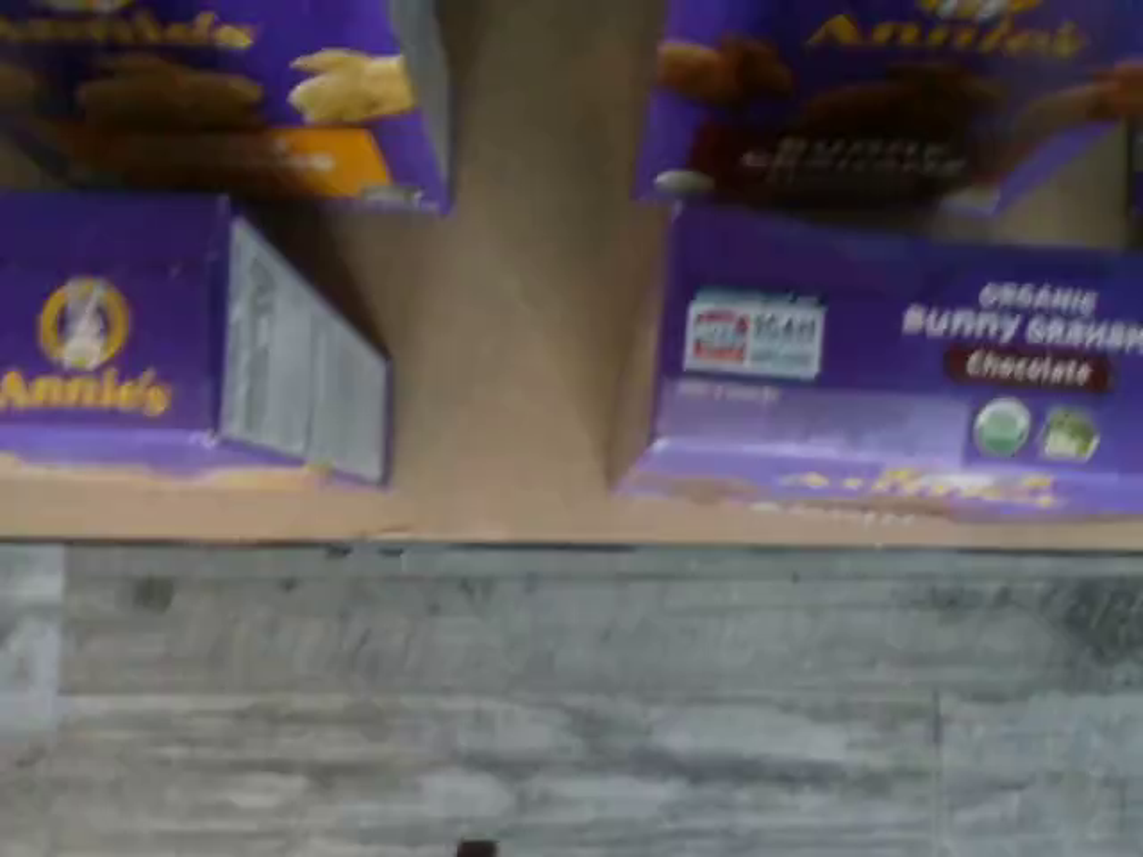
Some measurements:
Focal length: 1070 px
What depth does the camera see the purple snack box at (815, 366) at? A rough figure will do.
20 centimetres.
